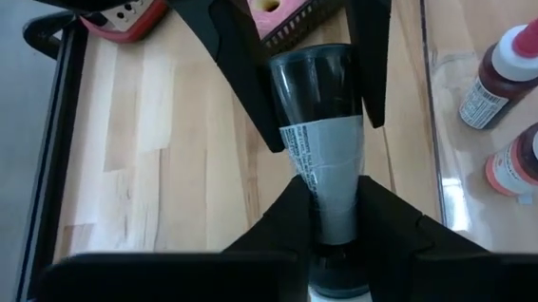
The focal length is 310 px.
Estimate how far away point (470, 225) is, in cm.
22.9
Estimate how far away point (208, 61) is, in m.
0.34
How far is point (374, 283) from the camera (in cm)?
8.0
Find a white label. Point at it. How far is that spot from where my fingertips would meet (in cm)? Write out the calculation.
Where the fingertips would meet: at (335, 187), depth ≈ 11.0 cm
White label: at (482, 105), depth ≈ 20.8 cm
Forward = object depth − fingertip depth = 20.8 − 11.0 = 9.8 cm
Right of the fingertips ≈ 11.0 cm
Down from the fingertips ≈ -3.8 cm
Distance = √(forward² + right² + down²) = √(9.8² + 11.0² + (-3.8)²) = 15.2 cm
